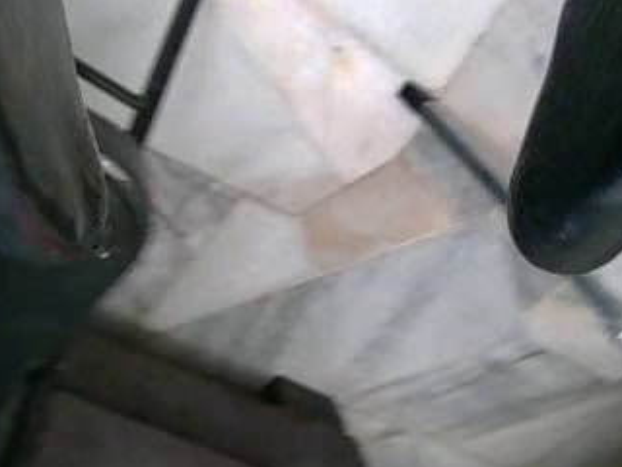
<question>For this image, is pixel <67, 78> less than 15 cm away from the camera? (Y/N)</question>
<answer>Y</answer>
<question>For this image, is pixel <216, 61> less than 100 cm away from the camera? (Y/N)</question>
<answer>Y</answer>
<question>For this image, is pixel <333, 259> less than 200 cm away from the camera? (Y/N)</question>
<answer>Y</answer>
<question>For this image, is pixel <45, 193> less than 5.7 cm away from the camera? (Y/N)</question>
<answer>N</answer>
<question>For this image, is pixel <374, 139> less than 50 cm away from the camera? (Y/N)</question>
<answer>N</answer>
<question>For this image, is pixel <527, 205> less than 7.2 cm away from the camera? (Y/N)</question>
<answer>N</answer>
